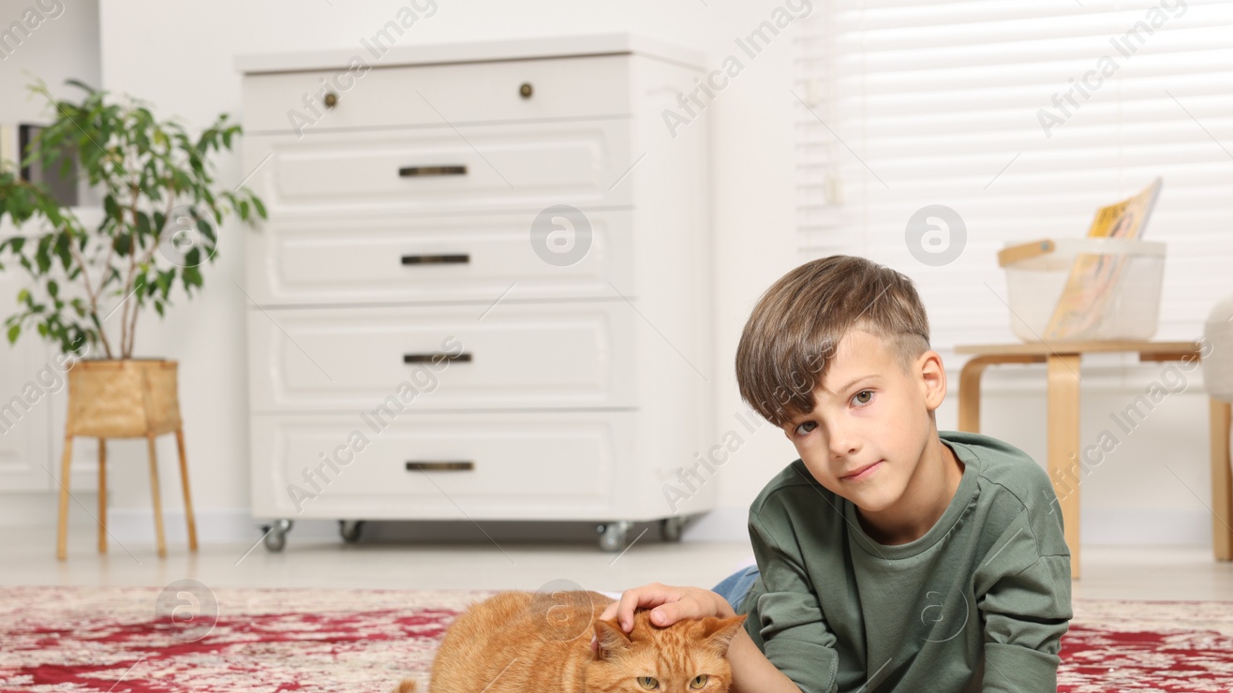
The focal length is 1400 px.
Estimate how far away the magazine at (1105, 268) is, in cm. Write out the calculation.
Opposite edges: (1157, 177), (1080, 337)
Physical size: about 34.2 cm
Size in pixels = sqrt((1157 - 1080)^2 + (337 - 177)^2) = 178 px
Distance from the camera = focal length * physical size / size in pixels = 1400 * 34.2 / 178 = 269.0 cm
